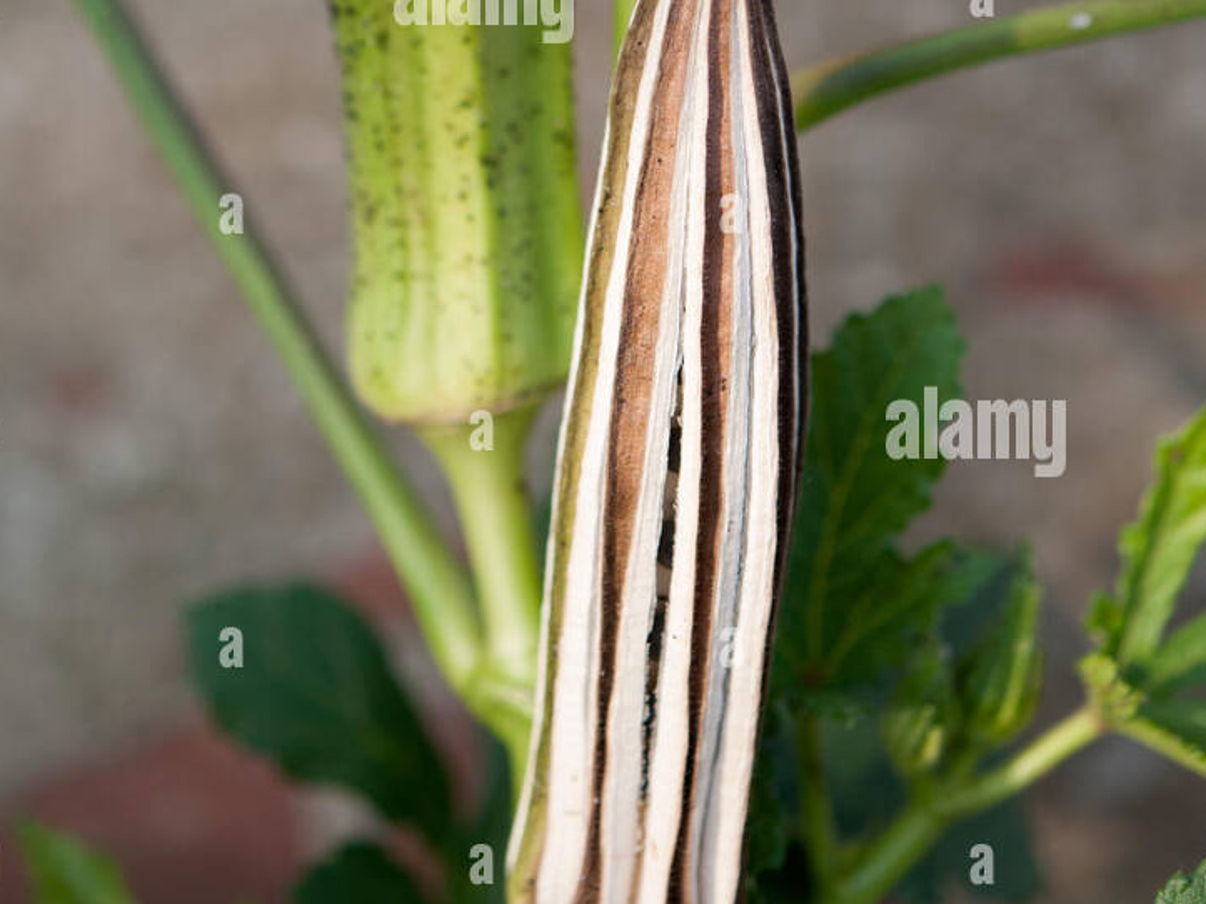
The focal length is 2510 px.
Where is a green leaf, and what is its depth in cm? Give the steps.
Location: (866, 504)
Opposite edges: (829, 703), (903, 296)
Span in pixels = √((903 - 829)² + (703 - 296)²) = 414 px
True span ≈ 4.0 cm
Depth = focal length × true span / span in pixels = 2510 × 4.0 / 414 = 24.3 cm
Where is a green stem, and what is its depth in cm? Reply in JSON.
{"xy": [139, 59], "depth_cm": 27.9}
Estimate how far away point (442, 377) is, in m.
0.234
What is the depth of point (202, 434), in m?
0.404
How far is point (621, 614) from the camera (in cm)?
20.9
